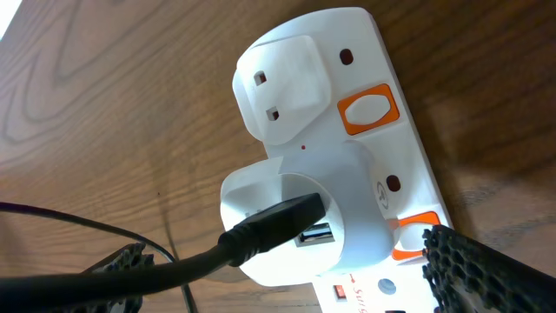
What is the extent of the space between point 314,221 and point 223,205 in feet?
0.155

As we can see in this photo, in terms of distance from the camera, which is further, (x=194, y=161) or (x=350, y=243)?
(x=194, y=161)

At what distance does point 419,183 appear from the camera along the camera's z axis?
0.111m

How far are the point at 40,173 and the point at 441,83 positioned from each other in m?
0.431

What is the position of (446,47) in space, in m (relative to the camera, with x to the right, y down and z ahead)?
(0.072, -0.045, 0.117)

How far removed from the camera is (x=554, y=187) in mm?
106

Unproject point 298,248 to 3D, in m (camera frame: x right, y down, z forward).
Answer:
(0.008, 0.032, 0.098)

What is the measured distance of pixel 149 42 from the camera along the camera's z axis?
0.210 meters

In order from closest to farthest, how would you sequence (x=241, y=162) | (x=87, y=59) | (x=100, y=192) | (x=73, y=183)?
(x=241, y=162), (x=87, y=59), (x=100, y=192), (x=73, y=183)

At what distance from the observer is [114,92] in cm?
24.3

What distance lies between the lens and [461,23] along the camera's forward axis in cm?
11.3

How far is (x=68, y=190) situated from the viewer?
1.033 feet

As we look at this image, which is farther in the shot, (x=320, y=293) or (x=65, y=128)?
(x=65, y=128)

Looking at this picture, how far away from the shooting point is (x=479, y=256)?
6.8cm

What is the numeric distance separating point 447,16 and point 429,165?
62 mm

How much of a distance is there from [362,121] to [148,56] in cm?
17.5

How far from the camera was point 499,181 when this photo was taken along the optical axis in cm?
11.4

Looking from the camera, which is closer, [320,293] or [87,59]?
[320,293]

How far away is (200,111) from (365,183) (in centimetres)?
13.7

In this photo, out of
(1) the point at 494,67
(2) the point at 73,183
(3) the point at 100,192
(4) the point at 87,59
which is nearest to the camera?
(1) the point at 494,67

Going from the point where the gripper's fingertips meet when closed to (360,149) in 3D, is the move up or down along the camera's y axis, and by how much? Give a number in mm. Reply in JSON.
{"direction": "up", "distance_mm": 37}

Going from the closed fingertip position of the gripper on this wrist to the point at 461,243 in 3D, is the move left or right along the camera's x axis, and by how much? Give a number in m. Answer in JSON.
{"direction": "right", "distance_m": 0.050}

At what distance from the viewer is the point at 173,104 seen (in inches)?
8.13

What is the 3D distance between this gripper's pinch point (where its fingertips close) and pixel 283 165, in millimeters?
32

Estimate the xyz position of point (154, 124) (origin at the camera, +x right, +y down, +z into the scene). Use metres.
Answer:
(-0.095, -0.024, 0.221)

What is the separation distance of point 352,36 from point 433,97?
4.5cm

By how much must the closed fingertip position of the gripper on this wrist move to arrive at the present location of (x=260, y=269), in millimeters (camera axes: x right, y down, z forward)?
(-6, 11, 18)
